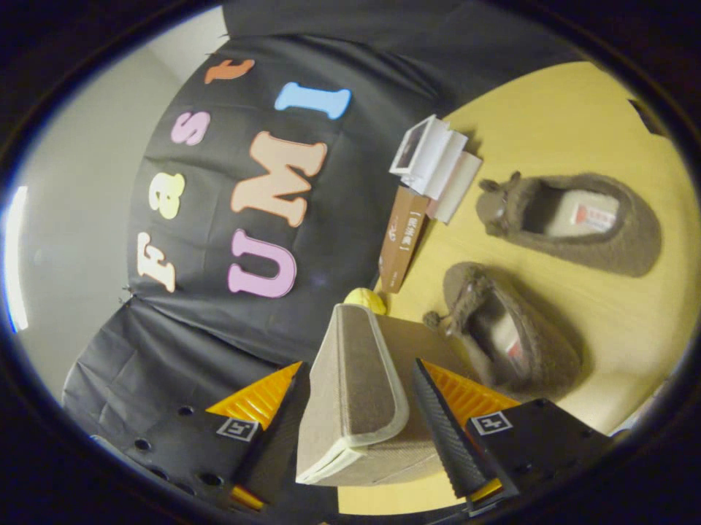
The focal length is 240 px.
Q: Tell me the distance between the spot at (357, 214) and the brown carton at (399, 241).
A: approx. 40.5 centimetres
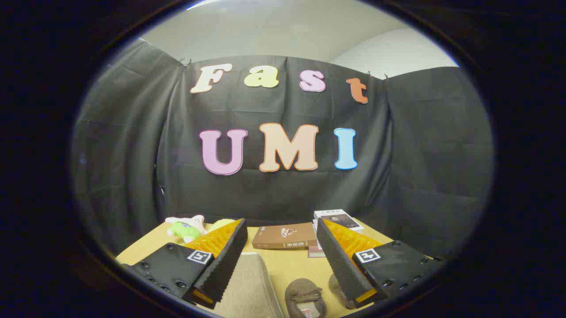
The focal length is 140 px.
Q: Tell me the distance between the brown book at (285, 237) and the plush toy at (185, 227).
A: approx. 42.9 centimetres
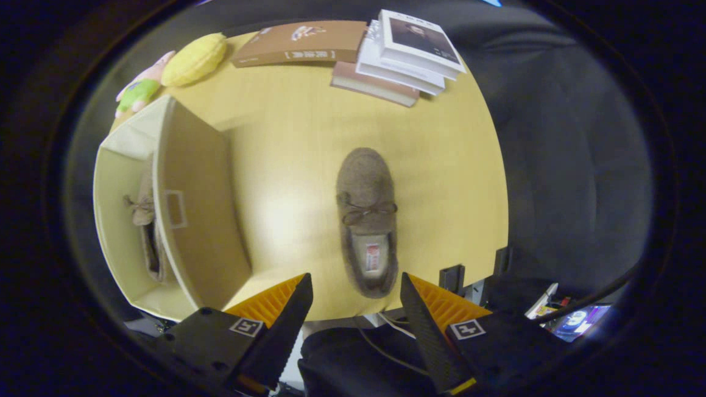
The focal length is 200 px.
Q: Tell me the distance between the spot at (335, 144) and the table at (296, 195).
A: approx. 11.3 centimetres
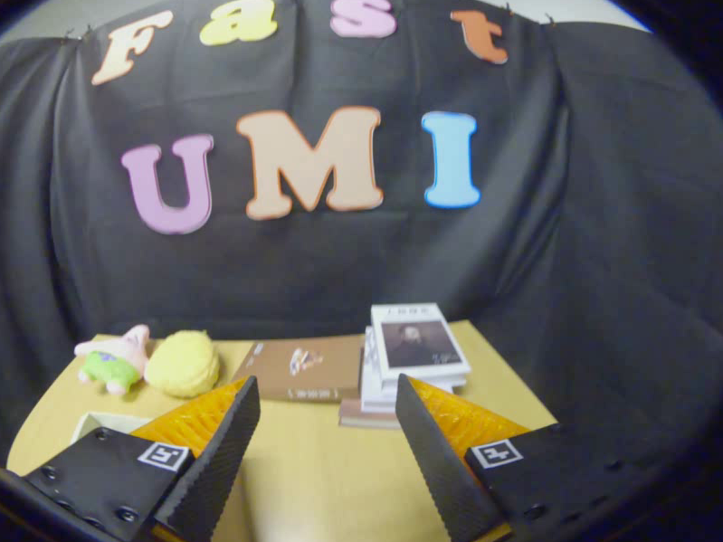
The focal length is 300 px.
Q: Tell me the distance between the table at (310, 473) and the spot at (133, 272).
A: approx. 79.8 centimetres
